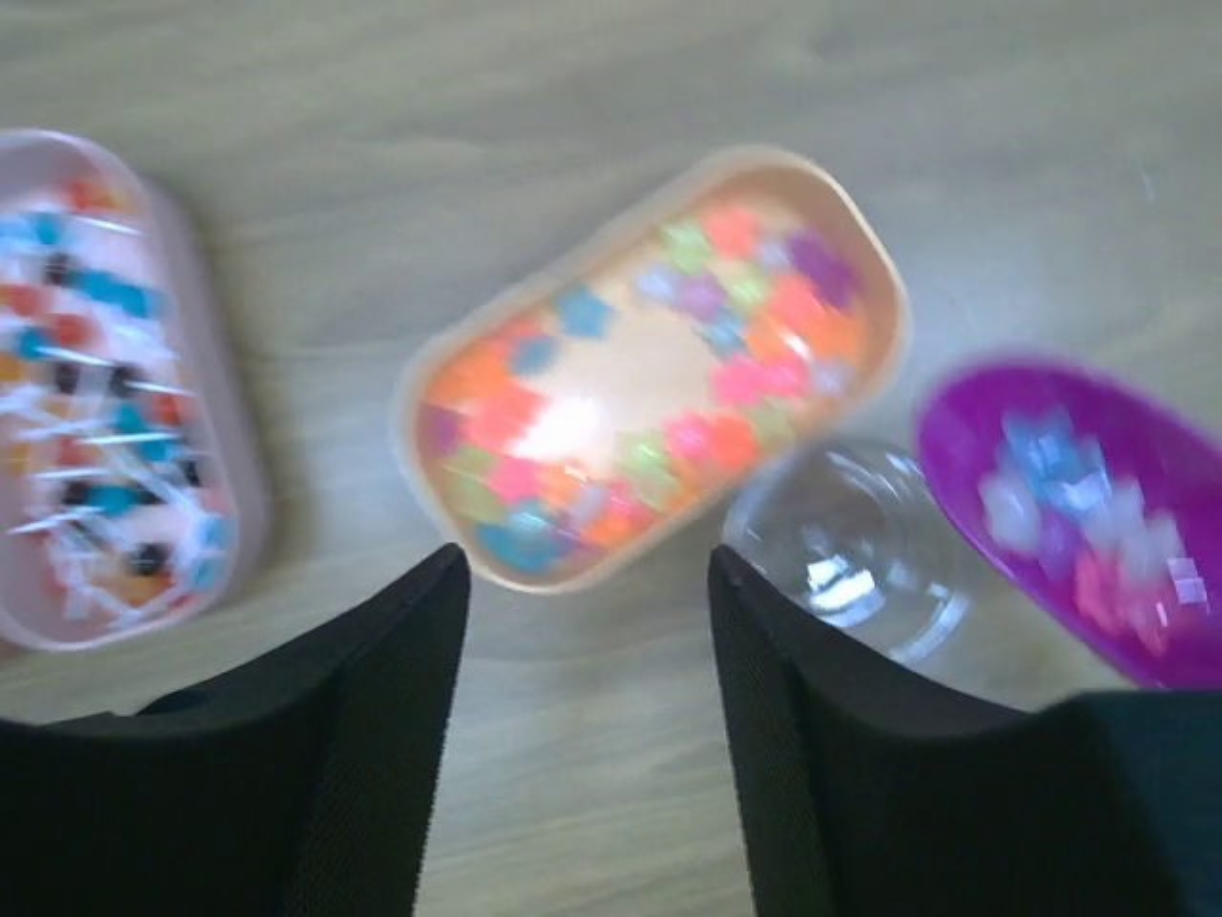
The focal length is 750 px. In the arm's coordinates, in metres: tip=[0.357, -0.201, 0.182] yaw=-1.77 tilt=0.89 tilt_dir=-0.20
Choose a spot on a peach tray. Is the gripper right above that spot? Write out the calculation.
Peach tray: at (728, 316)
Spot straight below the gripper: (602, 519)
Offset right in the image ≈ 0.052 m
Offset up in the image ≈ 0.083 m
Image right, in the arm's axes = (cos(yaw), sin(yaw)) = (cos(-1.77), sin(-1.77)) = (-0.198, -0.980)
Image up, in the arm's axes = (-sin(yaw), cos(yaw)) = (0.980, -0.198)
Move = offset right · image right + offset up · image up = 0.052 · (-0.198, -0.980) + 0.083 · (0.980, -0.198) = (0.071, -0.067) m
Target = tip + move = (0.357, -0.201) + (0.071, -0.067) = (0.428, -0.268) m
Length of the move = √(0.071² + (-0.067)²) = 0.098 m
Lined up (within 0.02 m)? 0.098 ≥ 0.02, so no
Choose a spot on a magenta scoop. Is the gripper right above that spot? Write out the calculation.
Magenta scoop: at (1072, 478)
Spot straight below the gripper: (602, 519)
Offset right in the image ≈ 0.129 m
Offset up in the image ≈ 0.016 m
Image right, in the arm's axes = (cos(yaw), sin(yaw)) = (cos(-1.77), sin(-1.77)) = (-0.198, -0.980)
Image up, in the arm's axes = (-sin(yaw), cos(yaw)) = (0.980, -0.198)
Move = offset right · image right + offset up · image up = 0.129 · (-0.198, -0.980) + 0.016 · (0.980, -0.198) = (-0.010, -0.130) m
Target = tip + move = (0.357, -0.201) + (-0.010, -0.130) = (0.347, -0.331) m
Length of the move = √((-0.010)² + (-0.130)²) = 0.130 m
Lined up (within 0.02 m)? 0.130 ≥ 0.02, so no
